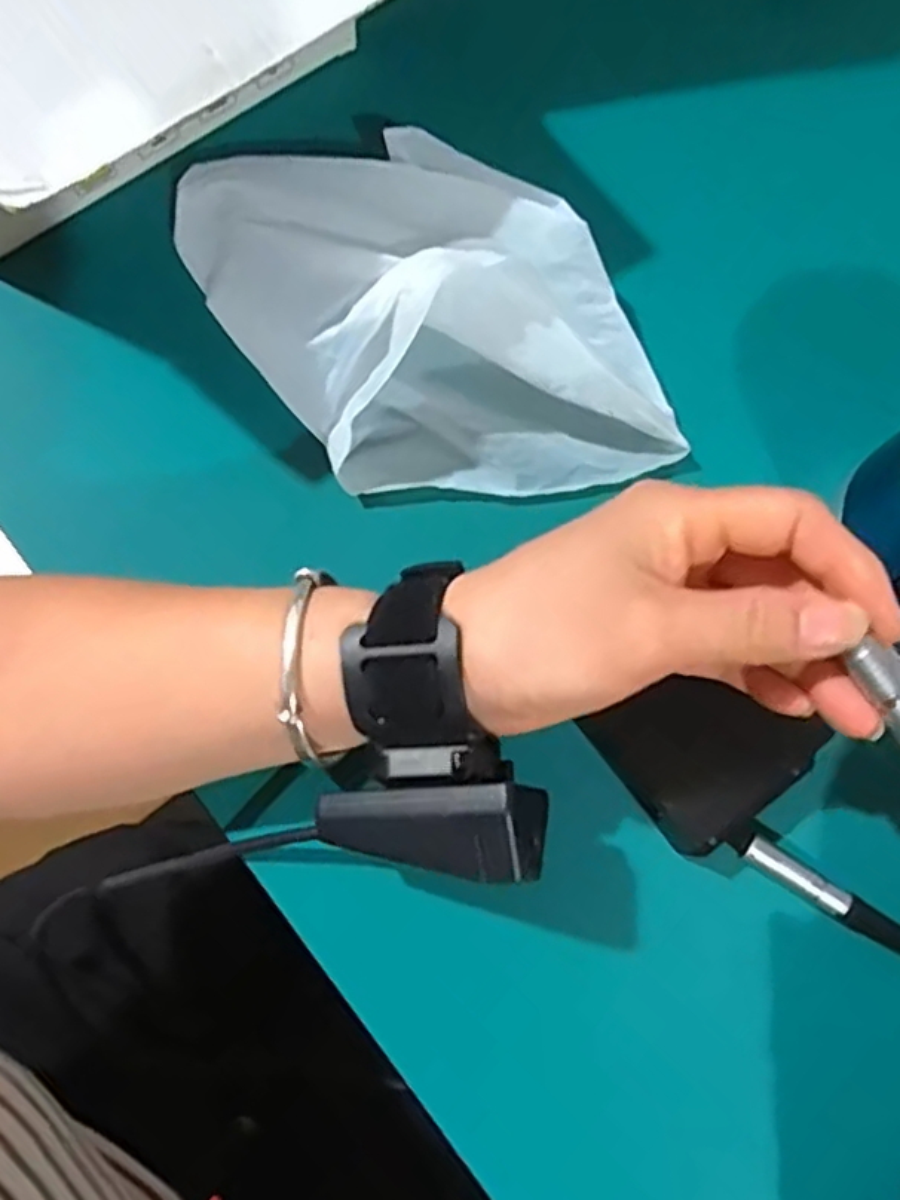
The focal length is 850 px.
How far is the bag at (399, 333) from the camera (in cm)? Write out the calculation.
Edge pixels: (181, 179), (689, 452)
Physical span ≈ 22.8 cm
Span in pixels = √((689 - 181)² + (452 - 179)²) = 577 px
Distance = focal length · physical span / span in pixels = 850 · 22.8 / 577 = 33.6 cm
